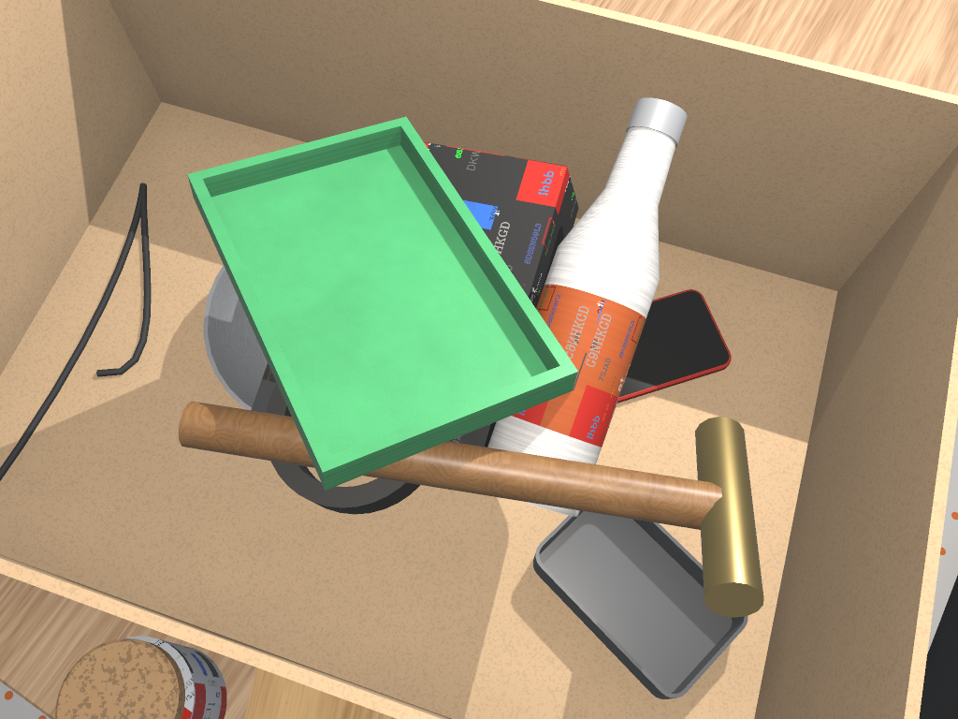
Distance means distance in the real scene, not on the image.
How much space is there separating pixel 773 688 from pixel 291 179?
43.3 cm

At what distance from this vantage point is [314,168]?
1.737 feet

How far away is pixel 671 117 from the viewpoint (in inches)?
18.76

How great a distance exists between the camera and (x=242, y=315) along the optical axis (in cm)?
64.6

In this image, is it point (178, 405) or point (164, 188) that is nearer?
point (178, 405)

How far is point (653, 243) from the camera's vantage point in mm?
472

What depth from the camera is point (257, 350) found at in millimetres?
647

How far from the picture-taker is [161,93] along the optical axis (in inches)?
29.19

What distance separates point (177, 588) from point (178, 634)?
0.236 meters

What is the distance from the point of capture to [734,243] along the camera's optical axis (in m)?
0.667

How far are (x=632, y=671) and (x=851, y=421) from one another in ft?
0.699

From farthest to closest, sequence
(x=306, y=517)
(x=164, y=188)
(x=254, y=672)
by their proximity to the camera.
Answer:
(x=164, y=188), (x=306, y=517), (x=254, y=672)

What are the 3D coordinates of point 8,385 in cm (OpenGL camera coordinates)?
(-35.4, -1.9, -65.3)

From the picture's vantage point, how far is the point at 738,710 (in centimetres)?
56.2

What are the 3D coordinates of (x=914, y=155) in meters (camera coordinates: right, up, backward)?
(0.264, 0.124, -0.526)

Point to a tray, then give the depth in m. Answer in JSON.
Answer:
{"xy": [376, 298], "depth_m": 0.476}

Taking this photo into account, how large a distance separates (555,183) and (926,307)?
0.720 ft

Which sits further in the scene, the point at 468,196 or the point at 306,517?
the point at 306,517
